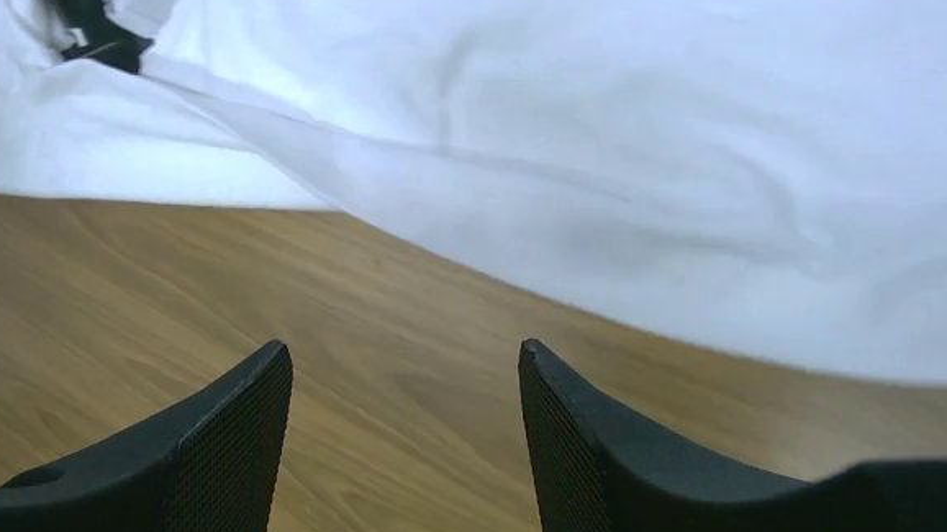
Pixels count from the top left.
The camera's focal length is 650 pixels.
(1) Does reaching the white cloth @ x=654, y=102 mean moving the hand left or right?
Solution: Right.
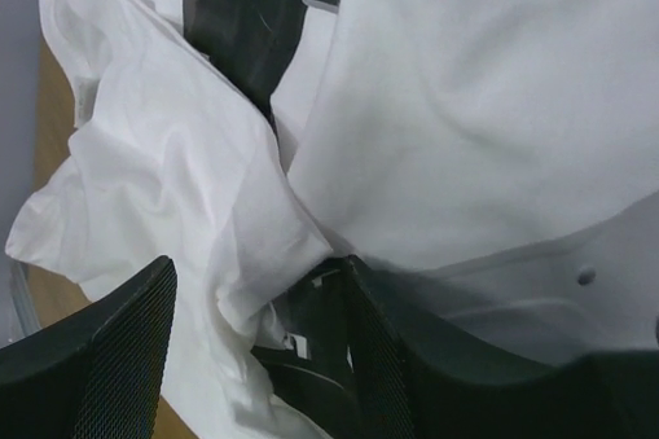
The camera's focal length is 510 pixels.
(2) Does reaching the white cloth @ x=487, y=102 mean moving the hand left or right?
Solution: Right.
